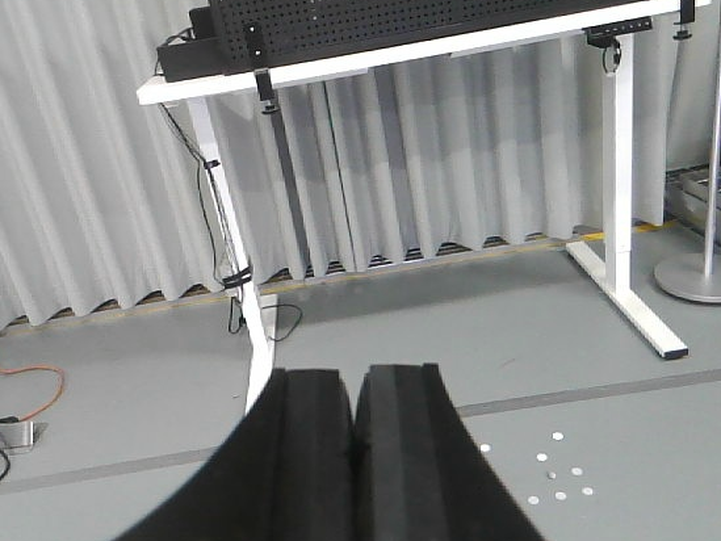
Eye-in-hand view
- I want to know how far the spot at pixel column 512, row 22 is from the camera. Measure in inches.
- Close to 51.3in.
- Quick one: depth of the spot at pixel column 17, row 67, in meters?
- About 1.923m from the camera.
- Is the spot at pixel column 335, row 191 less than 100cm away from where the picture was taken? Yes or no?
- No.
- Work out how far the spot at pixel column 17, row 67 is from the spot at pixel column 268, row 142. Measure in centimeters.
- 76.8cm
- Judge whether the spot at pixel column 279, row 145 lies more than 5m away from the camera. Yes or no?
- No.
